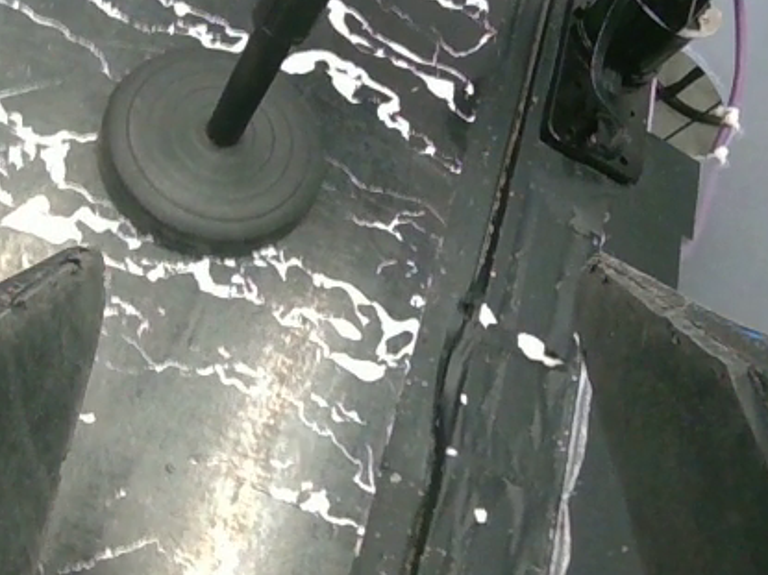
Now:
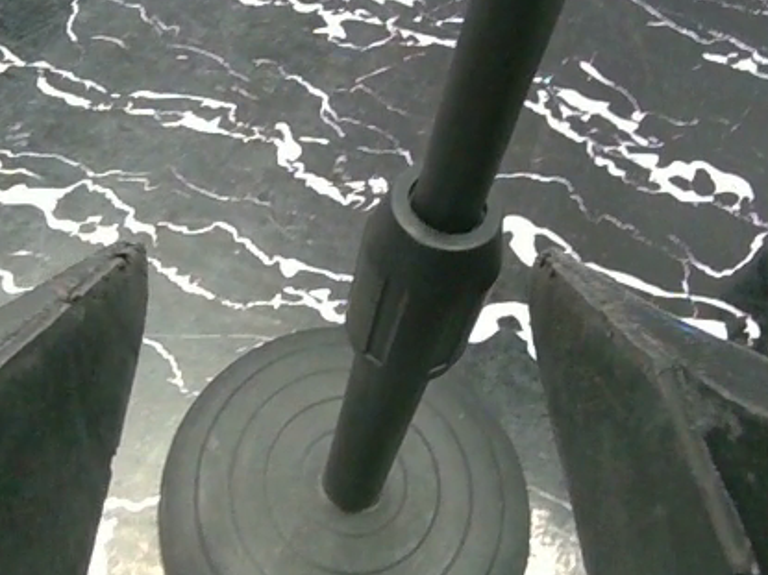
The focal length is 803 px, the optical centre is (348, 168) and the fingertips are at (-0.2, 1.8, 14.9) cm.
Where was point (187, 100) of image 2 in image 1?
out of view
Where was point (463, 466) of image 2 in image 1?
[288, 134]
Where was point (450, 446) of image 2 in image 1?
[282, 121]
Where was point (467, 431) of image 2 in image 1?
[292, 115]
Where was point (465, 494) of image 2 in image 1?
[288, 149]
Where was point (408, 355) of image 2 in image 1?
[286, 29]
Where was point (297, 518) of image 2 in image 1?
[189, 148]
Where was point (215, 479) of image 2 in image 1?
[139, 122]
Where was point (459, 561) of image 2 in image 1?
[281, 180]
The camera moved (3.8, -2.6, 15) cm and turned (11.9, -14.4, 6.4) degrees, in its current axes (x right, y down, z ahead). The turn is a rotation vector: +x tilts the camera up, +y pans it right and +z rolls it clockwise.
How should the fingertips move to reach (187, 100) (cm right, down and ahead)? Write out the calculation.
Same point in image 1: out of view, so can't triangulate
Depth by eye ≈ 34.3 cm
Right of the camera = (x − centre x) × depth ÷ focal length = (187 − 348) × 34.3 ÷ 803 = -6.9 cm
Down from the camera = (y − centre y) × depth ÷ focal length = (100 − 168) × 34.3 ÷ 803 = -2.9 cm
From the fingertips = (right, down, depth) − fingertips = (-6.9, -2.9, 34.3) − (-0.2, 1.8, 14.9) = (-6.7, -4.7, 19.4) cm
Would closing now pinch that exact spot? no
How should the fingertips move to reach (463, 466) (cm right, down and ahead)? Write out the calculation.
Same point in image 1: (288, 134)
Lens distortion: small
With the camera's turn undone = (288, 134) rotated by (-11.9, 14.4, -6.4) degrees = (498, 299)
Shift in y = 299 − 466 = -167 px
Pixels from centre = 299 − 168 = 131 px
Depth = (focal length × move down − pixels from centre × move ahead) ÷ shift = (803 × (-2.6) − 131 × 15) ÷ (-167) = (-2087.8 − 1965) ÷ (-167) = -4052.8 ÷ (-167) = 24.3 cm
Right of the camera = (x − centre x) × depth ÷ focal length = (463 − 348) × 24.3 ÷ 803 = 3.5 cm
Down from the camera = (y − centre y) × depth ÷ focal length = (466 − 168) × 24.3 ÷ 803 = 9.0 cm
From the fingertips = (right, down, depth) − fingertips = (3.5, 9.0, 24.3) − (-0.2, 1.8, 14.9) = (3.7, 7.2, 9.4) cm
Would closing now pinch that exact spot? no
